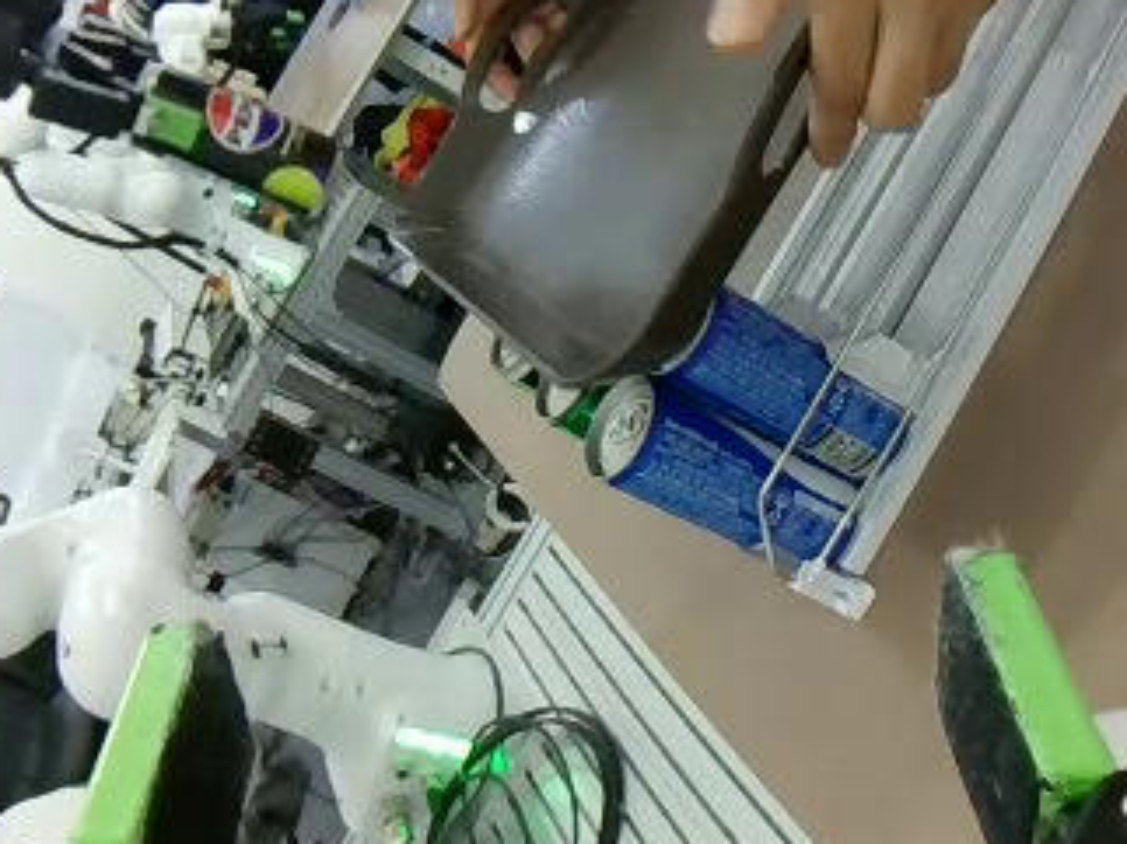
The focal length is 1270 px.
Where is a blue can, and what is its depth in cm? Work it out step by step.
Pixel: (754, 369)
Opposite edges: (764, 436), (819, 343)
Span in the image = sqrt((819 - 764)**2 + (436 - 343)**2) = 108 px
Real span ~ 5.0 cm
Distance from the camera = focal length * real span / span in the image = 1270 * 5.0 / 108 = 58.8 cm
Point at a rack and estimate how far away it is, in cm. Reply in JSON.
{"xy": [908, 253], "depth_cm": 69.5}
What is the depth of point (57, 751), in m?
2.629
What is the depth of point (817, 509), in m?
0.600
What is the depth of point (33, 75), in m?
0.691
